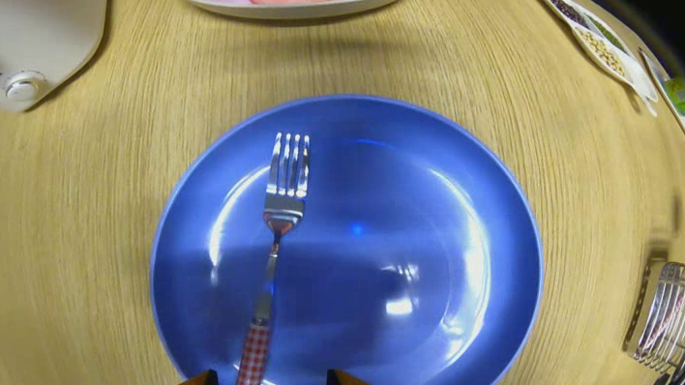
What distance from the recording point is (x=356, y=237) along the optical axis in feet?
0.545

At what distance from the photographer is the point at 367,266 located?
16.4cm

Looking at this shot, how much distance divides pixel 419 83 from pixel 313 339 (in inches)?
7.34

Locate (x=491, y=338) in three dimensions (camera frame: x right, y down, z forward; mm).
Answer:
(89, 86, 148)

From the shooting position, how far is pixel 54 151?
180mm

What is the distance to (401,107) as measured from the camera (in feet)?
0.478

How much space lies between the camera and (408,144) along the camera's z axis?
0.542 ft

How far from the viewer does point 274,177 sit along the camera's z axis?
0.545 ft

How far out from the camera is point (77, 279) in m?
0.166

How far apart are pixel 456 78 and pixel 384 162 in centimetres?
9.0

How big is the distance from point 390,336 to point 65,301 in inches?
9.62

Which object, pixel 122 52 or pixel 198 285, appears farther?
pixel 122 52

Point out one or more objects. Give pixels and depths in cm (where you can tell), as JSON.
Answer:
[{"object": "fork", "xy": [272, 263], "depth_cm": 15.8}, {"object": "knob", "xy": [23, 87]}, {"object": "wire cutlery holder", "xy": [675, 316]}, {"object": "blue plate", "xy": [419, 208], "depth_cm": 16.7}]

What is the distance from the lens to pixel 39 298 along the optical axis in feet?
0.530

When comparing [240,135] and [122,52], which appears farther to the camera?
[122,52]

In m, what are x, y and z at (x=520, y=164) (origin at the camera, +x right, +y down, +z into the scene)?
(0.115, -0.026, 0.181)

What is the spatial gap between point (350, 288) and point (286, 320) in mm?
41

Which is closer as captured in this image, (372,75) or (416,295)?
(416,295)
